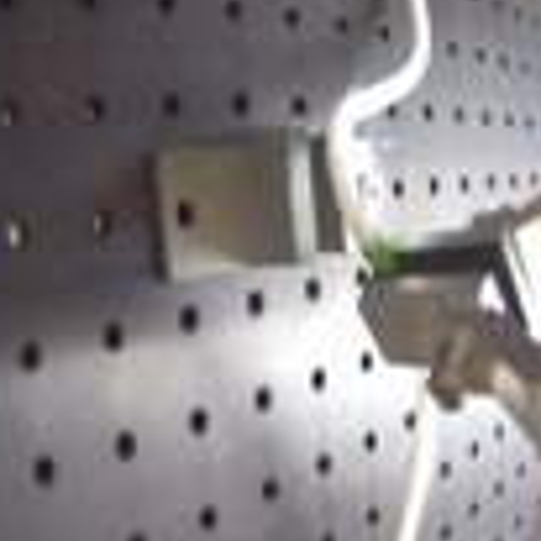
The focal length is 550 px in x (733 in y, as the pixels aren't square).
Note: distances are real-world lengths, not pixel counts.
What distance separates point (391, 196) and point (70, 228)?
128mm

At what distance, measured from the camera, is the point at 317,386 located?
0.20m

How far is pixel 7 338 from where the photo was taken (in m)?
0.14

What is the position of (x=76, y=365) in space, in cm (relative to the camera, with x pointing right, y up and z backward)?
(-5.4, -1.9, -14.6)

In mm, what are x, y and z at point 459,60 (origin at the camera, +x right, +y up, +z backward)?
(91, 76, -248)

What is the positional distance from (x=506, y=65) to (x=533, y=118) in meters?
0.03

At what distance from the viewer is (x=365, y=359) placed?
21.6 cm

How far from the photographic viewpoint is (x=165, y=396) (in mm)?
162

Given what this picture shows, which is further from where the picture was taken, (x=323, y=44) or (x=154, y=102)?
(x=323, y=44)

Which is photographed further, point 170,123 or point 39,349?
point 170,123

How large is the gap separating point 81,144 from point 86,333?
0.130ft

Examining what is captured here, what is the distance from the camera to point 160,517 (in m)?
0.16

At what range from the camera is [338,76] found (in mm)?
202

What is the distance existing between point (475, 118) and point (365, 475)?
0.458 feet

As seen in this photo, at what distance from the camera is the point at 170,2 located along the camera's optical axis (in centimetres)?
16.4

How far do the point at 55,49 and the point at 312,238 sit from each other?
0.08 metres

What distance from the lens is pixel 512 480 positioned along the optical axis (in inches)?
11.08

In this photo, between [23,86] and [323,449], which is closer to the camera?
[23,86]

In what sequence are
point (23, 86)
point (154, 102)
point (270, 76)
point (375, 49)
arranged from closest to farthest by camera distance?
point (23, 86)
point (154, 102)
point (270, 76)
point (375, 49)

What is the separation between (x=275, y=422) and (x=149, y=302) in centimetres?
5.6

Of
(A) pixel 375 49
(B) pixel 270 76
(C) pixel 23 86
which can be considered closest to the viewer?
(C) pixel 23 86

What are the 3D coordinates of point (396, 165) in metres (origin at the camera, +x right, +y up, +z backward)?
(0.051, 0.032, -0.221)

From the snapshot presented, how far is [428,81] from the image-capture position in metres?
0.23
